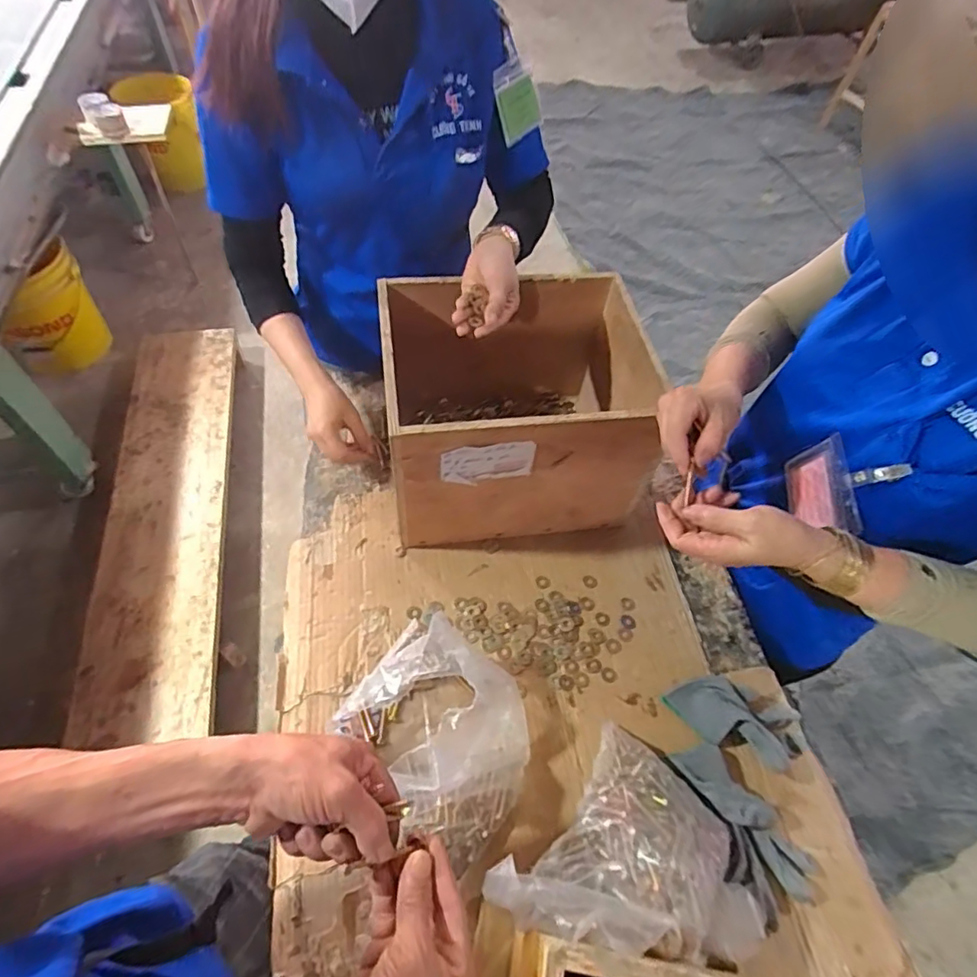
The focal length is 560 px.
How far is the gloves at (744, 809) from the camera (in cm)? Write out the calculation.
Endpoints: (691, 680), (801, 901)
Physical size ≈ 26.7 cm
Apparent size = sqrt((801 - 691)^2 + (901 - 680)^2) = 247 px
Distance = focal length * physical size / apparent size = 560 * 26.7 / 247 = 60.5 cm
